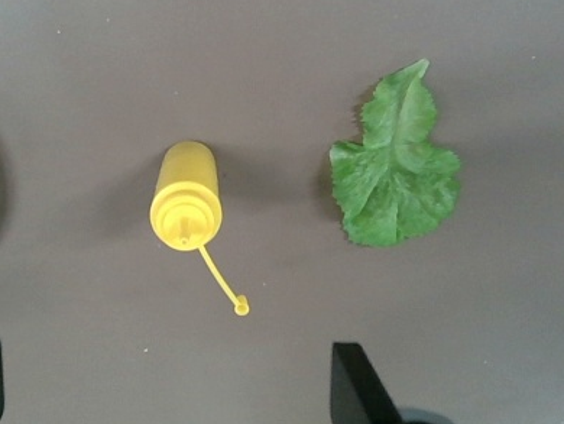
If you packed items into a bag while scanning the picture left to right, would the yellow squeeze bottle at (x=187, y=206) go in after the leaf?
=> no
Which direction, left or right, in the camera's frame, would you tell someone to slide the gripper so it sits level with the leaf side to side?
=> right
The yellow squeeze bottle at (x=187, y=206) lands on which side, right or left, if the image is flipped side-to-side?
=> right
